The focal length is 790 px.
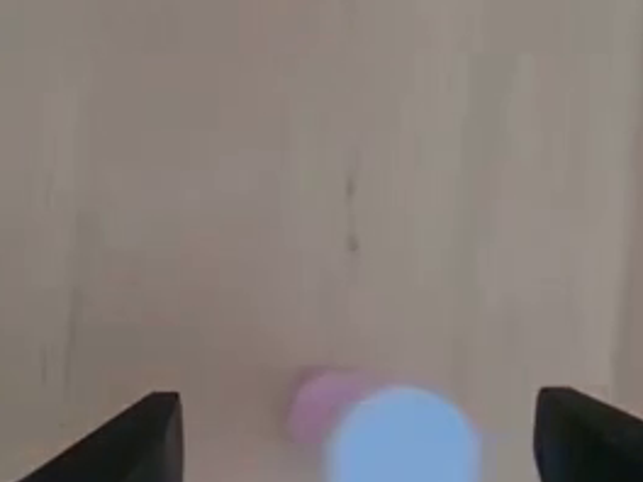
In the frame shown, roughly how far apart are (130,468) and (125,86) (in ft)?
0.43

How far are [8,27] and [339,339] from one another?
10.9 centimetres

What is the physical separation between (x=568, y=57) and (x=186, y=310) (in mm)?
119

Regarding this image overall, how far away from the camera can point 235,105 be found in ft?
0.65

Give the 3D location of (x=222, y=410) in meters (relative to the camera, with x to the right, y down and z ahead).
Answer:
(-0.024, 0.042, 0.192)

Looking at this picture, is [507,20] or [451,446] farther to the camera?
[507,20]

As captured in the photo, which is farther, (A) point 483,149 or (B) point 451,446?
(A) point 483,149

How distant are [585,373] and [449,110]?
0.254 feet

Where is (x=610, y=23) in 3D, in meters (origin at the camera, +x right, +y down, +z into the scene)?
(0.076, -0.057, 0.216)

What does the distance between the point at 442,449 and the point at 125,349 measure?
0.09 meters

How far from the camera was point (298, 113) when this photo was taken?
20.0 centimetres

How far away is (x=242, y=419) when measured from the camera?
19.3 centimetres

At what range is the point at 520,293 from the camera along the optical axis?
0.679 ft

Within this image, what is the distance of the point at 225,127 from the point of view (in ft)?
0.65

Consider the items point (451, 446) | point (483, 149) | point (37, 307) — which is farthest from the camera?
point (483, 149)

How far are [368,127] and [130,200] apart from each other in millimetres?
62

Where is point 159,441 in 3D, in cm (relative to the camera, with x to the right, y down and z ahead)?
(-1.8, 2.2, 8.7)

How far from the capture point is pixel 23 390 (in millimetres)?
184

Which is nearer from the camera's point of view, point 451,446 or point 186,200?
point 451,446

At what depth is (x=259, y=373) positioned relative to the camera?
194 millimetres

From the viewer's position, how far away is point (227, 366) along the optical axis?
0.19m

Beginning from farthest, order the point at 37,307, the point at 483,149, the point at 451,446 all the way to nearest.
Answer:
the point at 483,149
the point at 37,307
the point at 451,446

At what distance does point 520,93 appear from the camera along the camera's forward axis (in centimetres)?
21.0
